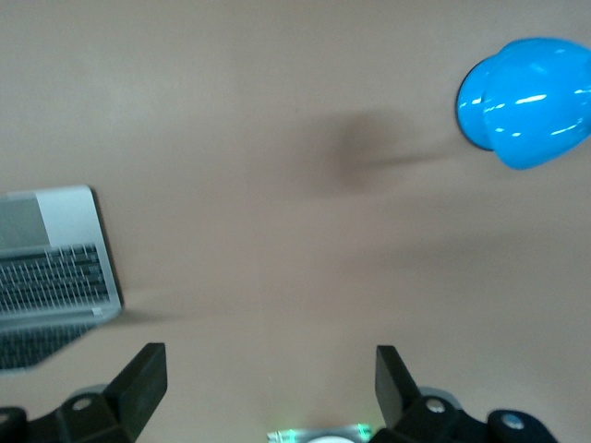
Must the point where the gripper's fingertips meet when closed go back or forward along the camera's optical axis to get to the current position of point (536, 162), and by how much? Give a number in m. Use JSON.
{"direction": "forward", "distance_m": 0.154}

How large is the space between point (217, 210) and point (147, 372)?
448 mm

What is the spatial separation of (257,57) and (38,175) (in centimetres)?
38.0

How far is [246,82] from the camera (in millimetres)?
521

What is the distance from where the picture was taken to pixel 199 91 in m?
0.523

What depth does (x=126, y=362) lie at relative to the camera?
2.063 ft

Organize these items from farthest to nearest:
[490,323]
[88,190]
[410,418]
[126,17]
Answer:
[490,323]
[88,190]
[126,17]
[410,418]

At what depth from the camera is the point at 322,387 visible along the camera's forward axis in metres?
0.652

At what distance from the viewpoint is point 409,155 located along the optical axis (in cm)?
55.4

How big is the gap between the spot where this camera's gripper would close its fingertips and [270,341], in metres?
0.487

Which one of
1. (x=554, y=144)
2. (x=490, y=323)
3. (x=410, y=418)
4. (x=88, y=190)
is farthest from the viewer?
(x=490, y=323)

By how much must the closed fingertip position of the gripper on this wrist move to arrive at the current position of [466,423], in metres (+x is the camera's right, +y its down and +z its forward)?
(0.060, -0.002, -0.061)

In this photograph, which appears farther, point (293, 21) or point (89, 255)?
point (89, 255)

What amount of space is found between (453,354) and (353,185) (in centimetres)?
36.5

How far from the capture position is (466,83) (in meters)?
0.524

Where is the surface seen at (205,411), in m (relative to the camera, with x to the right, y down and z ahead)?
(-0.171, 0.349, 0.657)

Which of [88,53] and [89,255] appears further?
[89,255]

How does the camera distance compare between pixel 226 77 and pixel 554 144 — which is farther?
pixel 226 77

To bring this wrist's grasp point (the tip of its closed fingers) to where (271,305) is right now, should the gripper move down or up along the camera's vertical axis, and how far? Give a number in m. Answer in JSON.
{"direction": "down", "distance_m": 0.082}

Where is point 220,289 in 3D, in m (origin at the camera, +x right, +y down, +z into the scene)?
(-0.130, 0.111, 0.599)

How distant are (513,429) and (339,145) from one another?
48.7 centimetres

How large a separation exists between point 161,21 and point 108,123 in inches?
6.50

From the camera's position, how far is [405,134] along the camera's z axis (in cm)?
54.6

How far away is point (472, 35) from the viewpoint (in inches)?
20.24

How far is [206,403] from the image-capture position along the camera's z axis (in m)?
0.654

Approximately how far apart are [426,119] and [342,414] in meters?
0.546

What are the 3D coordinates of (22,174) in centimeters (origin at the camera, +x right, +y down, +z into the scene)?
(-42.3, -7.4, 54.4)
